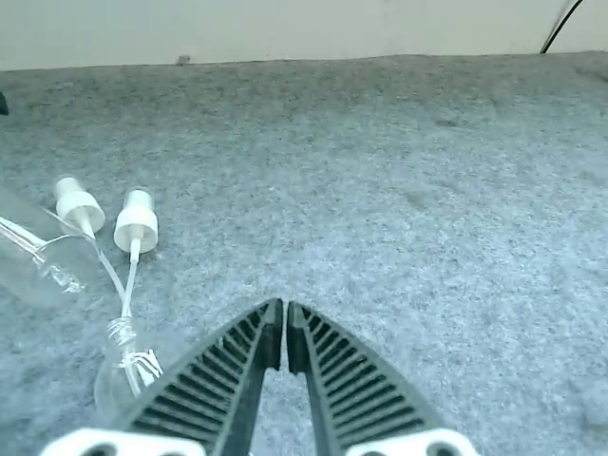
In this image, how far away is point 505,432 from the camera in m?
0.190

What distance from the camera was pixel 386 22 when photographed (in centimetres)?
42.3

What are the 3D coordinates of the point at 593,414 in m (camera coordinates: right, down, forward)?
(0.129, 0.086, 0.198)

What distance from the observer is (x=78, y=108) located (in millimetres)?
344

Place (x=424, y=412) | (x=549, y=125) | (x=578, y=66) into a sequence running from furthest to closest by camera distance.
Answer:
(x=578, y=66), (x=549, y=125), (x=424, y=412)

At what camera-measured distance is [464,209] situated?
0.292m

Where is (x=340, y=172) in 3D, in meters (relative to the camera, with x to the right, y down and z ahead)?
(0.019, -0.041, 0.311)

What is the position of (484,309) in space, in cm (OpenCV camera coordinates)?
(9.3, 4.4, 23.5)

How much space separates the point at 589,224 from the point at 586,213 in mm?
12

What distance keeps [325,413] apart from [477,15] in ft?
1.526

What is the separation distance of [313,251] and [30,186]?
19.0cm

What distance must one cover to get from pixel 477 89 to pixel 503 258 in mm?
216

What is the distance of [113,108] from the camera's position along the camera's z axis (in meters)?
0.347

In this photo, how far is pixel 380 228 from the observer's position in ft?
0.898

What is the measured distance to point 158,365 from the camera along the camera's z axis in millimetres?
197

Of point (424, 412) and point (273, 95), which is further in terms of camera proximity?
point (273, 95)

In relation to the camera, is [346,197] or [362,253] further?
[346,197]

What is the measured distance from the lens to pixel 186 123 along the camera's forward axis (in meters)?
0.340

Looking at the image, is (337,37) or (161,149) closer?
(161,149)

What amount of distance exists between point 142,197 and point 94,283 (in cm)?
5.8

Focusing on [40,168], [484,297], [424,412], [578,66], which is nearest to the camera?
[424,412]

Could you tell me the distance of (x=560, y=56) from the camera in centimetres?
47.9

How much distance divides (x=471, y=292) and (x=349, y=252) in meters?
0.073
